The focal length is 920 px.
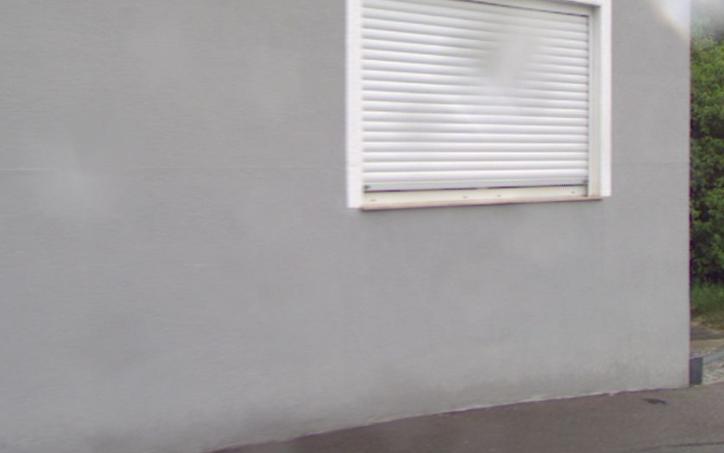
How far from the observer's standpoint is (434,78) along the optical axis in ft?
18.0

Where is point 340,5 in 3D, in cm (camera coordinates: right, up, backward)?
(-12, 115, -492)

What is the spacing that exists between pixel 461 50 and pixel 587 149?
1.29 m

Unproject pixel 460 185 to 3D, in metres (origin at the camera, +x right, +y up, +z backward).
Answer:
(0.60, 0.24, -5.64)

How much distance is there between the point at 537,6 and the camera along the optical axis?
5.97 m

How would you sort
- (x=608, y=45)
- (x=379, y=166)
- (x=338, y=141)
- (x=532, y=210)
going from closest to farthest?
(x=338, y=141) < (x=379, y=166) < (x=532, y=210) < (x=608, y=45)

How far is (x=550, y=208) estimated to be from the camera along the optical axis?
6010 millimetres

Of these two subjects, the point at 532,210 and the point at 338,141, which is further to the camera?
the point at 532,210

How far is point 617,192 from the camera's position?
6431 millimetres

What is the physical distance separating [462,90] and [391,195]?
2.68 ft

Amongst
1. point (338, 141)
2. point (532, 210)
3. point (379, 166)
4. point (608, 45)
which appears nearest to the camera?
point (338, 141)

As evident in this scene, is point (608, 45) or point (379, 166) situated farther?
point (608, 45)

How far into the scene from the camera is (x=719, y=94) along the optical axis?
11.3 m

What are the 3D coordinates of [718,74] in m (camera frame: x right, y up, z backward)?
(4.46, 1.84, -11.66)

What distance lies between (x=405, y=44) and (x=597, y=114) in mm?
1764

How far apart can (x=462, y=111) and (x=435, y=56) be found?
373 millimetres

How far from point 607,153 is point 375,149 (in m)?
1.97

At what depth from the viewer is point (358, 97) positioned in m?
5.08

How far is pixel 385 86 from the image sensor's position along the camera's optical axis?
17.2ft

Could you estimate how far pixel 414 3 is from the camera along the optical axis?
17.5 ft

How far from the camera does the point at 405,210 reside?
5.26 metres

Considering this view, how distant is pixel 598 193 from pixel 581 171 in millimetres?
178
